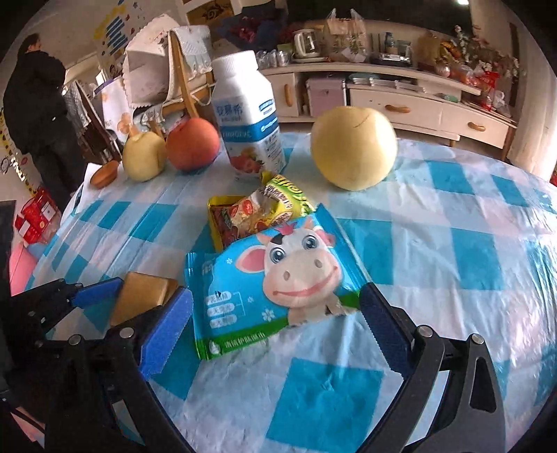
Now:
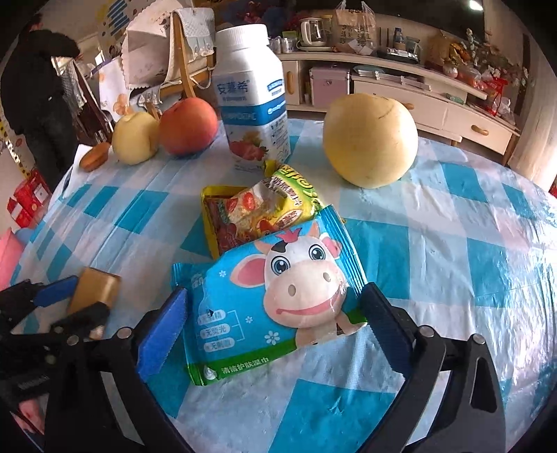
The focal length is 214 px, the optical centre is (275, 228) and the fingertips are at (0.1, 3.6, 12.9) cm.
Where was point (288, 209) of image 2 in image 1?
[281, 212]
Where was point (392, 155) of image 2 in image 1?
[372, 159]
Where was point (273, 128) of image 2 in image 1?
[266, 143]
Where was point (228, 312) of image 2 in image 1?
[233, 293]
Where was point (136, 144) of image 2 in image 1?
[145, 162]
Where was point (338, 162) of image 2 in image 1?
[325, 169]
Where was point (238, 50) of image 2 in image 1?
[231, 76]
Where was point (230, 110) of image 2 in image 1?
[228, 129]
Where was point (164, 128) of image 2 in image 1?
[171, 147]
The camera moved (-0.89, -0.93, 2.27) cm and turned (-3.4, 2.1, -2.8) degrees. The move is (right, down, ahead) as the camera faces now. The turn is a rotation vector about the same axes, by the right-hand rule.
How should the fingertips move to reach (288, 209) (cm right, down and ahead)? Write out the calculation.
Match in image 1: (281, 212)
Lens distortion: small
With the camera's turn undone = (281, 212) rotated by (3.4, -2.1, 2.8) degrees = (274, 199)
Disparity in x = 274 - 288 = -14 px
Pixels from centre = 274 - 275 = -1 px
Depth = (focal length * move right - pixels from centre * move ahead) / disparity = (214 * (-0.89) - (-1) * 2.27) / (-14) = (-190.46 - (-2.27)) / (-14) = -188.19 / (-14) = 13.4 cm
Right of the camera = (x - centre x) * depth / focal length = (288 - 275) * 13.4 / 214 = 0.8 cm
Down from the camera = (y - centre y) * depth / focal length = (209 - 228) * 13.4 / 214 = -1.2 cm
Offset = (right, down, depth) - fingertips = (0.8, -1.2, 13.4) - (0.1, 3.6, 12.9) = (0.7, -4.8, 0.5) cm
Between the fingers? no
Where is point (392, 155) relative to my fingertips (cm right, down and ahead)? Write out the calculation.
Match in image 1: (372, 159)
Lens distortion: too large to triangulate
Depth ≈ 12.7 cm
Right of the camera ≈ 8.1 cm
Down from the camera ≈ -5.0 cm
Offset = (right, down, depth) - fingertips = (8.1, -5.0, 12.7) - (0.1, 3.6, 12.9) = (8.0, -8.6, -0.2) cm
Between the fingers? no
